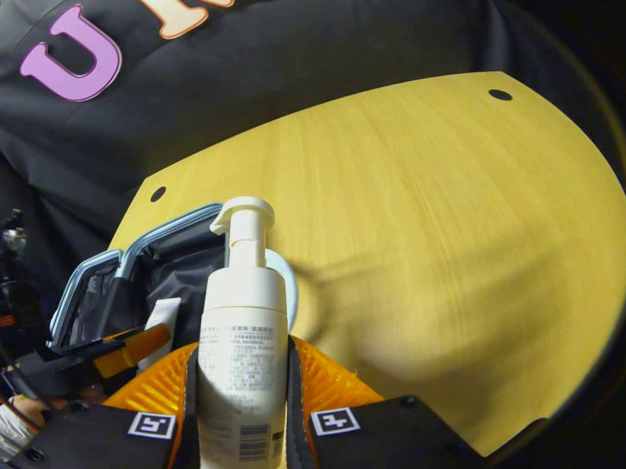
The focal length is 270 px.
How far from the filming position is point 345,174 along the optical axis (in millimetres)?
399

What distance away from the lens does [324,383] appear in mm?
97

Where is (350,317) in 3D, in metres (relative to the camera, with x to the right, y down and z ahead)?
(0.043, 0.097, 0.266)

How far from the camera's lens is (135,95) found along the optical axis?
46.9 cm

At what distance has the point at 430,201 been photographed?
31.7cm

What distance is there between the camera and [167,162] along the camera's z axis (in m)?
0.67

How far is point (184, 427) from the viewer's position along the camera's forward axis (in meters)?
0.06

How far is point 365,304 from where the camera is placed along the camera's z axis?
26.9 centimetres

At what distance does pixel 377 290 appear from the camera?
27.4cm

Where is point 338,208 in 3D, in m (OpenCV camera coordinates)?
(0.036, -0.040, 0.363)

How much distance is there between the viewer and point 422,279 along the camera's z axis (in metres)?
0.26

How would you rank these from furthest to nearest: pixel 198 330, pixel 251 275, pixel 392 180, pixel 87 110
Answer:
pixel 87 110
pixel 392 180
pixel 198 330
pixel 251 275

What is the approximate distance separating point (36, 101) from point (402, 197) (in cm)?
97.5

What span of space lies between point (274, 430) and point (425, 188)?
13.26 inches

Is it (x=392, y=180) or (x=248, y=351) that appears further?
(x=392, y=180)

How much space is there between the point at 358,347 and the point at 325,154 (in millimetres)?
348

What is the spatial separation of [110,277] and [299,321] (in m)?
0.38

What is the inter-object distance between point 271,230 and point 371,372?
25.4 cm

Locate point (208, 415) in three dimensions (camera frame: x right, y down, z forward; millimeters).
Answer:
(-38, 91, 84)

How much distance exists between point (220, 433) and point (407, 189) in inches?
13.72

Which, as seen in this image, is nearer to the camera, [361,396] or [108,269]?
[361,396]

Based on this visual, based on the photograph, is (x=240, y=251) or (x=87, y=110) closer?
(x=240, y=251)

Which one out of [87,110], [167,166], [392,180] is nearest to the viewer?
[392,180]
